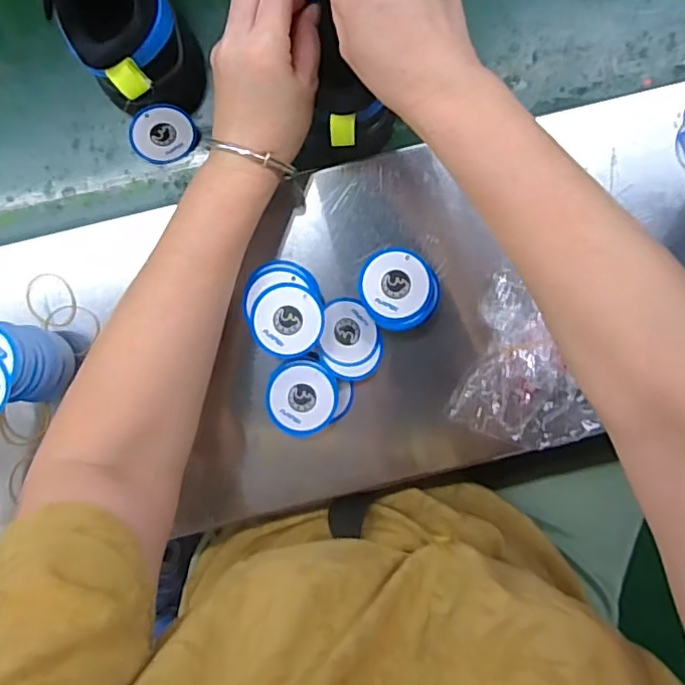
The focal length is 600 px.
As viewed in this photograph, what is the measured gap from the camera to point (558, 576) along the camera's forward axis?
1.635 feet

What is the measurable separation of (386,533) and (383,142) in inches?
11.61

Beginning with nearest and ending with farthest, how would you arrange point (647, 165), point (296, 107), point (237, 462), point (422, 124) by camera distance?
point (422, 124) < point (296, 107) < point (647, 165) < point (237, 462)

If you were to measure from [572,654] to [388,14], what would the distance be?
31.4cm

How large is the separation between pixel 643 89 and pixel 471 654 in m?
0.41

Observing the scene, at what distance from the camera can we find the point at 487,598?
1.056 feet

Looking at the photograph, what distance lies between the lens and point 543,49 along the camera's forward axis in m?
0.45

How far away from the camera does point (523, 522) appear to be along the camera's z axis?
51.7 centimetres

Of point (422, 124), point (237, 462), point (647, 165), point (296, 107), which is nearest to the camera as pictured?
point (422, 124)

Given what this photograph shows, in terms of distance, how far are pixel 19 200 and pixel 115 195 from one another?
0.08m

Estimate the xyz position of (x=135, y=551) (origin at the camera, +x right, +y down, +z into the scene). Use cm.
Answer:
(-10.5, 10.1, 31.7)

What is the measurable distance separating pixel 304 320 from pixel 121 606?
19.1cm

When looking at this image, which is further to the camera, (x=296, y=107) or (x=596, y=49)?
(x=596, y=49)

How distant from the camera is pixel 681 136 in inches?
17.07

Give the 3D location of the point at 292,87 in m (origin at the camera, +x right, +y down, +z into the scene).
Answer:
(-0.030, -0.156, 0.337)

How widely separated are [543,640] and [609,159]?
1.063 ft

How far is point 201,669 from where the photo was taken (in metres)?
0.27

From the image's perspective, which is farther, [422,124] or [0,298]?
[0,298]

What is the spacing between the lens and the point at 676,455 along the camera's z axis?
276mm

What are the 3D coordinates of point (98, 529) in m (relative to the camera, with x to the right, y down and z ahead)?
(-0.119, 0.087, 0.304)

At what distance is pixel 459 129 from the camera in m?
0.30

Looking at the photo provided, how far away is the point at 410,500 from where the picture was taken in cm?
49.2
